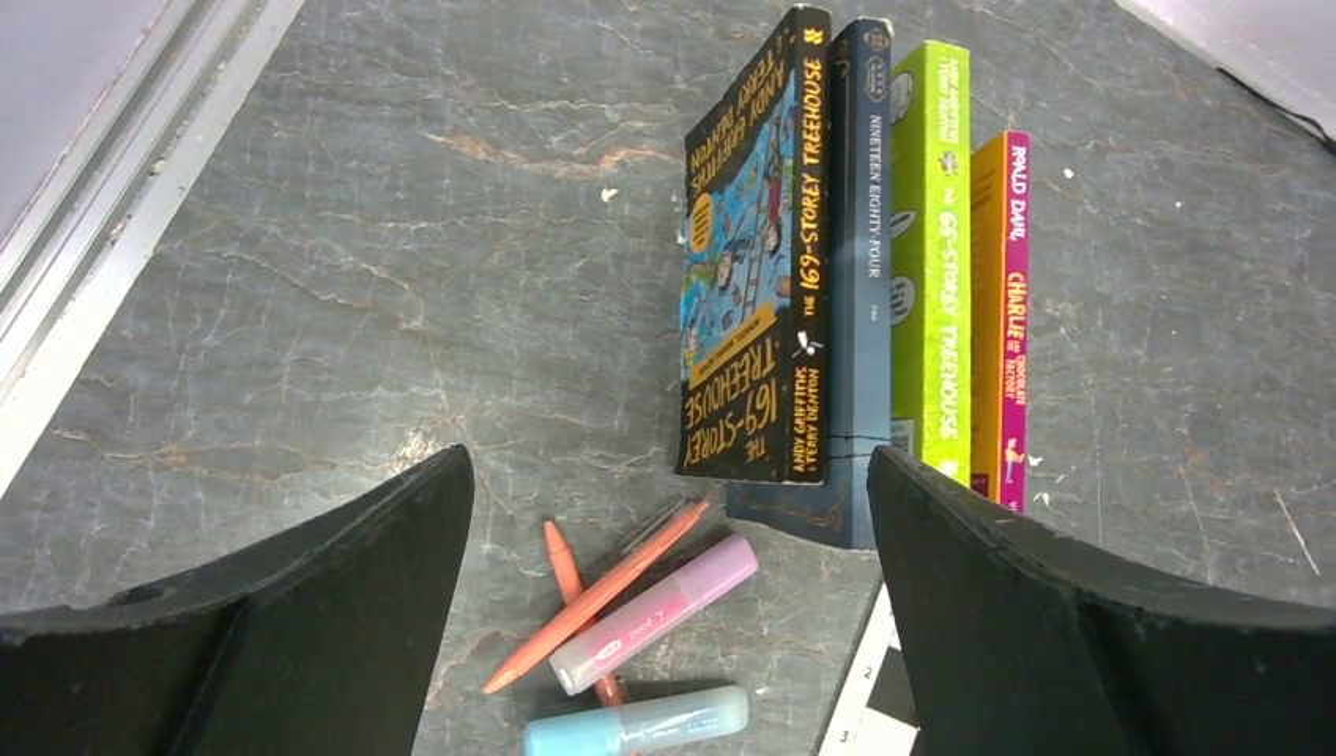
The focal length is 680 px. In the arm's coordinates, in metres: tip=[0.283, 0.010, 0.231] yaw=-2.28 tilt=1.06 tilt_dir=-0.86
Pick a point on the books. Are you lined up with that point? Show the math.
Books: pixel (835, 284)
Going straight down, the gripper lands at: (566, 478)
Gap right in the image ≈ 0.091 m
Gap up in the image ≈ 0.074 m
Image right, in the arm's axes = (cos(yaw), sin(yaw)) = (cos(-2.28), sin(-2.28)) = (-0.651, -0.759)
Image up, in the arm's axes = (-sin(yaw), cos(yaw)) = (0.759, -0.651)
Move = gap right · image right + gap up · image up = 0.091 · (-0.651, -0.759) + 0.074 · (0.759, -0.651) = (-0.003, -0.117) m
Goal = tip + move = (0.283, 0.010) + (-0.003, -0.117) = (0.280, -0.107) m
Distance to move = √((-0.003)² + (-0.117)²) = 0.117 m
Lined up (within 0.02 m)? 0.117 ≥ 0.02, so no
